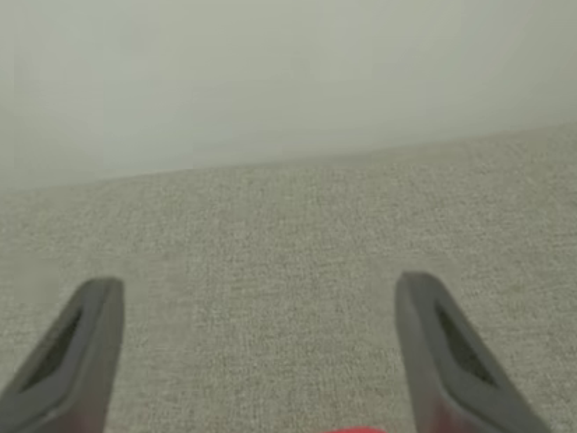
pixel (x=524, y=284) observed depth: 23.0 centimeters.
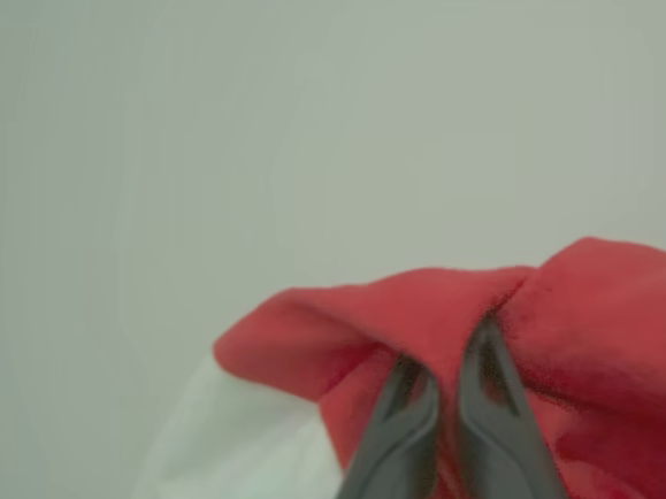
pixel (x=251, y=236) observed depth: 40.4 centimeters.
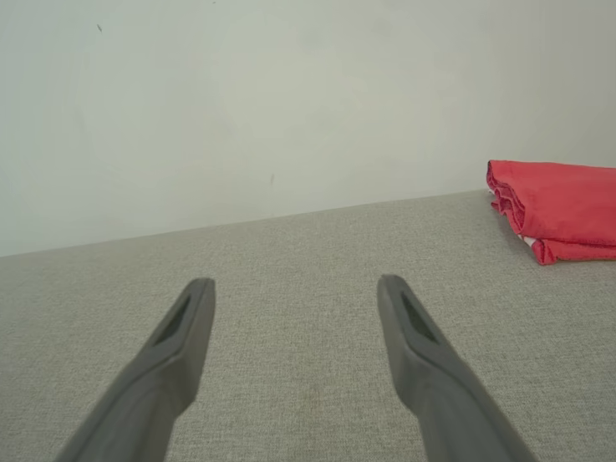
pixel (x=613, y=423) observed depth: 18.4 centimeters.
